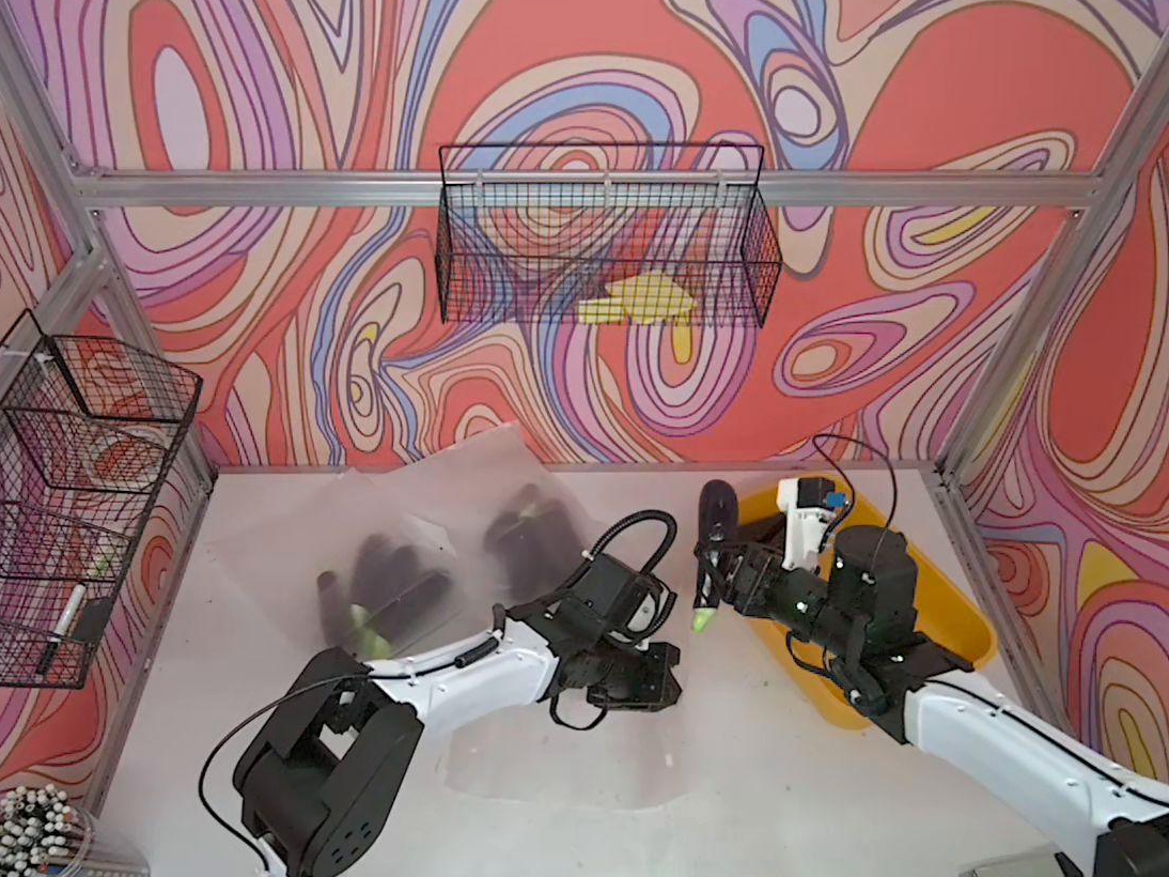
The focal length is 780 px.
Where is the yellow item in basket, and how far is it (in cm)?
(642, 297), 92.7 cm
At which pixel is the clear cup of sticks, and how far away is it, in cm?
(40, 840), 69.3 cm
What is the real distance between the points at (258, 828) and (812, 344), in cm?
94.3
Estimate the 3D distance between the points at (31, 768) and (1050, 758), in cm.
96.3
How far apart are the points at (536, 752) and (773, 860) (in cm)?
28.6
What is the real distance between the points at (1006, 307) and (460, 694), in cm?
94.6
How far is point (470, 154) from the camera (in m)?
0.91
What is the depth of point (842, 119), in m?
0.88
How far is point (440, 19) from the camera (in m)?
0.81
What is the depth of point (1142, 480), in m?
0.86
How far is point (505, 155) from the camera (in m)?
0.91
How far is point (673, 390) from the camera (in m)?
1.17
